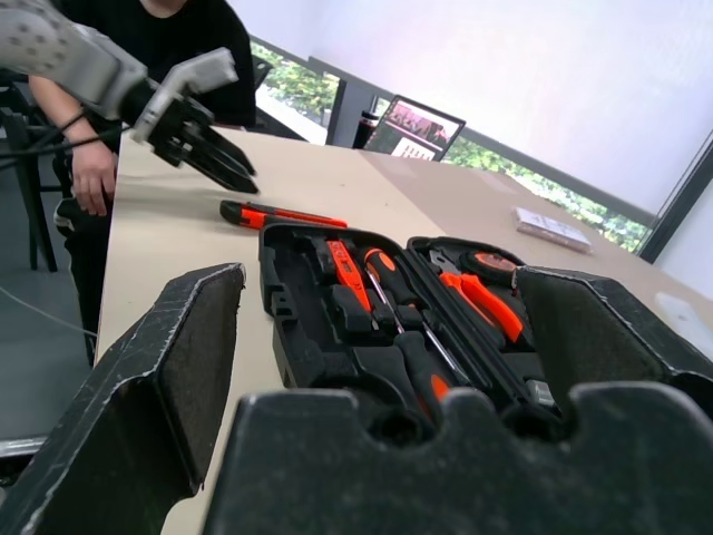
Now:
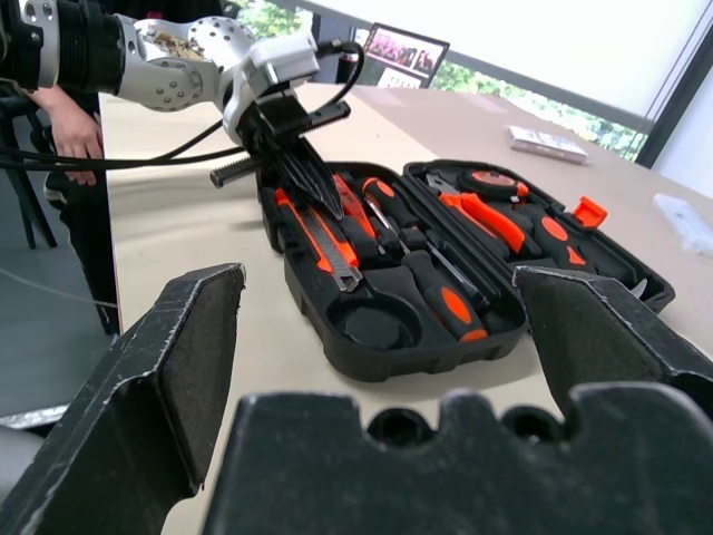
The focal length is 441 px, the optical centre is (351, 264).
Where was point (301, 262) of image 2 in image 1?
[290, 331]
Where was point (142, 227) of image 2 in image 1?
[137, 274]
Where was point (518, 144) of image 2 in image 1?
[523, 226]
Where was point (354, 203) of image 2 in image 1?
[354, 272]
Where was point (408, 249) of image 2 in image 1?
[402, 327]
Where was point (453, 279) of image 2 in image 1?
[445, 365]
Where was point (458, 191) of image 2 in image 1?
[459, 271]
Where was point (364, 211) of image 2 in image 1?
[363, 282]
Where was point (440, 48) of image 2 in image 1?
[456, 125]
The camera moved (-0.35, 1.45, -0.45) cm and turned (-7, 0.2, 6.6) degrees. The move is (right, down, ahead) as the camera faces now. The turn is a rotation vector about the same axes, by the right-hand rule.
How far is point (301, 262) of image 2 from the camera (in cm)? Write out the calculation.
Match in image 1: (290, 331)
Lens distortion: small
Corrected for the turn = (290, 331) rotated by (7, -0.2, -6.6) degrees = (294, 283)
Parallax in y = 283 − 262 = 21 px
Pixels from centre = 283 − 264 = 19 px
Depth = (focal length × move down − pixels from centre × move ahead) / parallax = (441 × 1.45 − 19 × (-0.45)) / 21 = (639.45 − (-8.55)) / 21 = 648 / 21 = 30.9 cm
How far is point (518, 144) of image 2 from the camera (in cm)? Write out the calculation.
Match in image 1: (523, 226)
Lens distortion: small
Corrected for the turn = (523, 226) rotated by (7, -0.2, -6.6) degrees = (516, 151)
Parallax in y = 151 − 144 = 7 px, too small to triangulate
Depth by eye ≈ 68.2 cm
